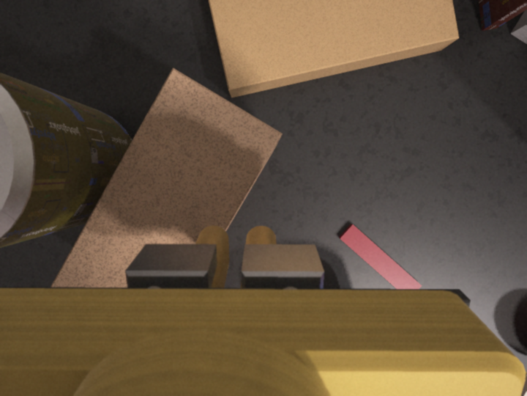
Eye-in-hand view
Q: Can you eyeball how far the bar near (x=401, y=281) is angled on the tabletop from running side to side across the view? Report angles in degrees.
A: 41°.
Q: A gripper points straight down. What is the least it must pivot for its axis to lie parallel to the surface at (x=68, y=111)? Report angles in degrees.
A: 0°.
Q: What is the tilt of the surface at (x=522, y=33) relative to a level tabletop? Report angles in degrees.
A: 90°.
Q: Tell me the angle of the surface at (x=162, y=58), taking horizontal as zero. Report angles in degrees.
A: 0°.
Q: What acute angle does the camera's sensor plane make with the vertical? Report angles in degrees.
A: 86°.
